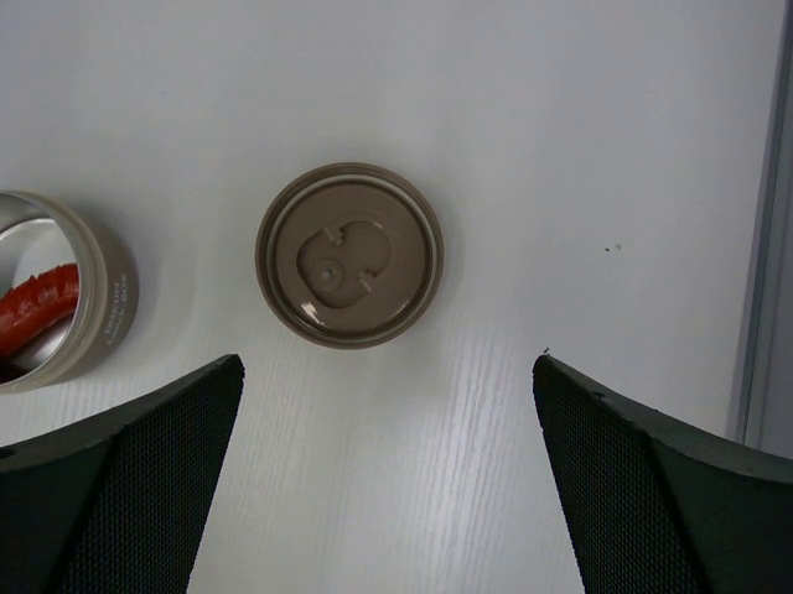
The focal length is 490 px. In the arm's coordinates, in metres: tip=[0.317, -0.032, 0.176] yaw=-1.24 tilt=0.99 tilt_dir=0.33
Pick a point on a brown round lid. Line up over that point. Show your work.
Brown round lid: pixel (351, 244)
Where the gripper would land: (386, 361)
Gap right in the image ≈ -0.024 m
Gap up in the image ≈ 0.075 m
Image right, in the arm's axes = (cos(yaw), sin(yaw)) = (cos(-1.24), sin(-1.24)) = (0.325, -0.946)
Image up, in the arm's axes = (-sin(yaw), cos(yaw)) = (0.946, 0.325)
Move = gap right · image right + gap up · image up = -0.024 · (0.325, -0.946) + 0.075 · (0.946, 0.325) = (0.063, 0.047) m
New position = tip + move = (0.317, -0.032) + (0.063, 0.047) = (0.380, 0.015) m
Length of the move = √(0.063² + 0.047²) = 0.079 m
Lined up before moving (within 0.02 m)? 0.079 ≥ 0.02, so no
